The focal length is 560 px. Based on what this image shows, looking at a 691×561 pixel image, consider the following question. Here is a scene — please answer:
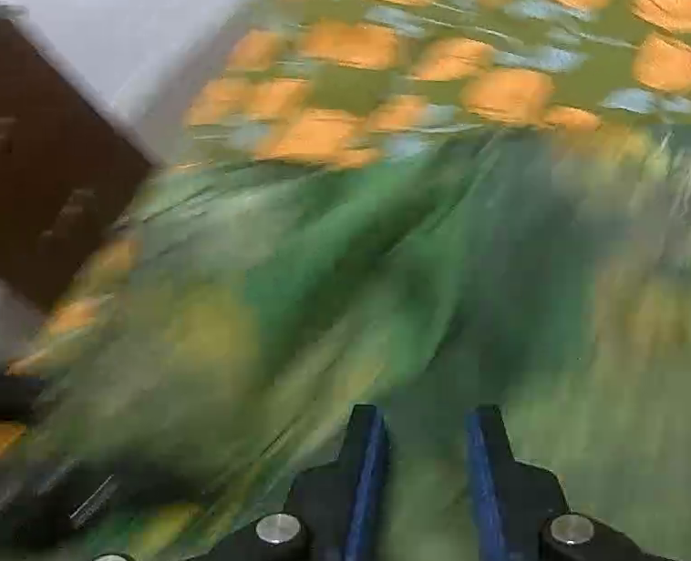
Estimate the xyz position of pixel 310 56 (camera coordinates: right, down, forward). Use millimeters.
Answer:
(-25, -137, 327)

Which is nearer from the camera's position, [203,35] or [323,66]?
[323,66]

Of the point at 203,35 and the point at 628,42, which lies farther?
the point at 203,35

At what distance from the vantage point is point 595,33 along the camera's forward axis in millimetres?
239

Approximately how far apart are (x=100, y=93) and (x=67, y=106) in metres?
0.606

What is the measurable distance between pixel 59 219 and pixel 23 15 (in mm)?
663

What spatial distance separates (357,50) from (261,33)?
0.095 m

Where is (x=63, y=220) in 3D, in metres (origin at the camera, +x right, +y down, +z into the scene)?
(-0.552, -0.111, 0.989)

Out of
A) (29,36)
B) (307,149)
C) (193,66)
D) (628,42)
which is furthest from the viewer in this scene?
(193,66)

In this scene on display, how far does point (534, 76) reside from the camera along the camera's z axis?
245 millimetres

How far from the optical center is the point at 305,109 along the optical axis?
1.012 feet

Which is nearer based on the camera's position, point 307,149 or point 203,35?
point 307,149

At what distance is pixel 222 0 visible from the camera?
1.540m

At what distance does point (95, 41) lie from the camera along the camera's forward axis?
1.345 meters

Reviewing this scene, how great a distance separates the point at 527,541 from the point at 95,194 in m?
1.093

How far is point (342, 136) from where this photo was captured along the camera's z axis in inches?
11.27

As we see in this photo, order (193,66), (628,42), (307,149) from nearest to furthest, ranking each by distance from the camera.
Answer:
(628,42)
(307,149)
(193,66)

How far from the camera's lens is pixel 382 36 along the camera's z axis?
307 millimetres

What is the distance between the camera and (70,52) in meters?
1.309

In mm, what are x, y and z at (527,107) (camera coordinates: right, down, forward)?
(82, -80, 239)

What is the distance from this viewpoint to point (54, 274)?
1023 mm

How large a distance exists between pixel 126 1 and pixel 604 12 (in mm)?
1483

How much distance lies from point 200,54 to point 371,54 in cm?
141.2
